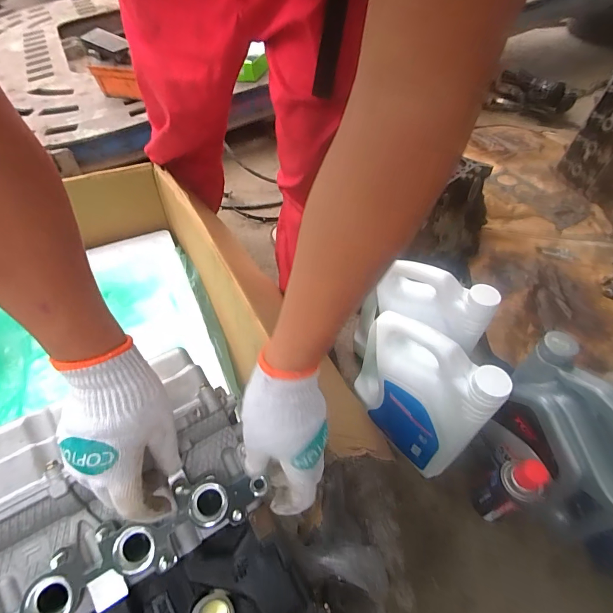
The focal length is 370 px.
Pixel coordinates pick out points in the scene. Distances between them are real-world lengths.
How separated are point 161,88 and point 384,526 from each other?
2.597 feet

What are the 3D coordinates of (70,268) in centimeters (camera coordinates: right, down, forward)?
(-18.4, -3.0, 29.1)

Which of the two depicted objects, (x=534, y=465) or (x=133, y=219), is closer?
(x=534, y=465)

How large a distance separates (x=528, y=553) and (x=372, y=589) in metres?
0.298

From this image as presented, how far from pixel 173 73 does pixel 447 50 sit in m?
0.490

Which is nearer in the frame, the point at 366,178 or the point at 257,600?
the point at 366,178

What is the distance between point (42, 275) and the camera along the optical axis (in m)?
0.270

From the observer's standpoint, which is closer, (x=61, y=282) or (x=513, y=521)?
(x=61, y=282)

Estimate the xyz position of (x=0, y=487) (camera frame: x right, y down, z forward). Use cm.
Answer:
(-28.4, 16.8, 34.8)

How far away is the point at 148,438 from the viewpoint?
33.5cm

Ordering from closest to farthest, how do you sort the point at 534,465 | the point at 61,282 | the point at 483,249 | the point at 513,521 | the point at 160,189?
the point at 61,282, the point at 534,465, the point at 513,521, the point at 160,189, the point at 483,249

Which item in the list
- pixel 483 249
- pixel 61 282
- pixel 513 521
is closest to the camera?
pixel 61 282

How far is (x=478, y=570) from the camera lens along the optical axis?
1.928 ft

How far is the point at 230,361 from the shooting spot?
2.190ft

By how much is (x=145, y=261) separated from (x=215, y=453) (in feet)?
1.738

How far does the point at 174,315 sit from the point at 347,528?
505 mm

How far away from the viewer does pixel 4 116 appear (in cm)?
24.1

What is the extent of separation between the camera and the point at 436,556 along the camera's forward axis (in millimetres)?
602

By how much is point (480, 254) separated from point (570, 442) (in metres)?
0.666

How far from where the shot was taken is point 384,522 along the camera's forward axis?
0.636m

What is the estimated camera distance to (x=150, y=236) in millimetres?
825

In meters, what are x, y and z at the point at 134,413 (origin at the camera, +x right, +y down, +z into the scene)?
(-0.145, 0.090, 0.316)

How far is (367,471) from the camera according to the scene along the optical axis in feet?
2.345
